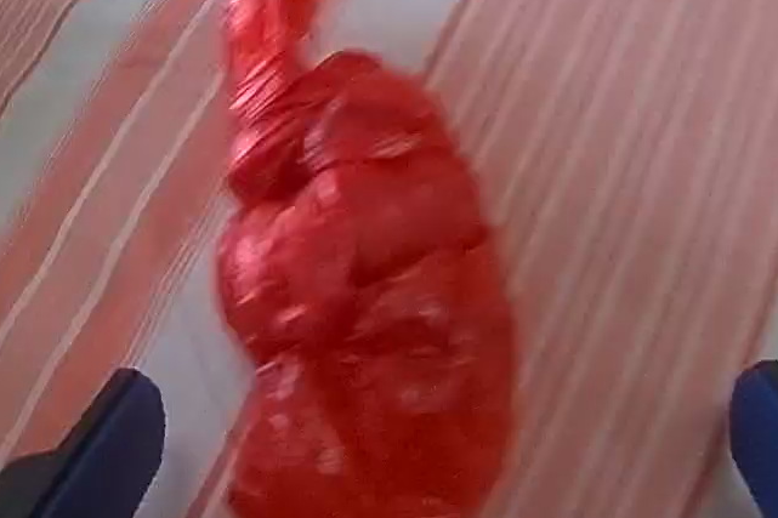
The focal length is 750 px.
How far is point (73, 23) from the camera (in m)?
0.19
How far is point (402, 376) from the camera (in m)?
0.10
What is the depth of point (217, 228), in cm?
15.6
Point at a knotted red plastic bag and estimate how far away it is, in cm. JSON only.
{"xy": [363, 292], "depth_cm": 10.9}
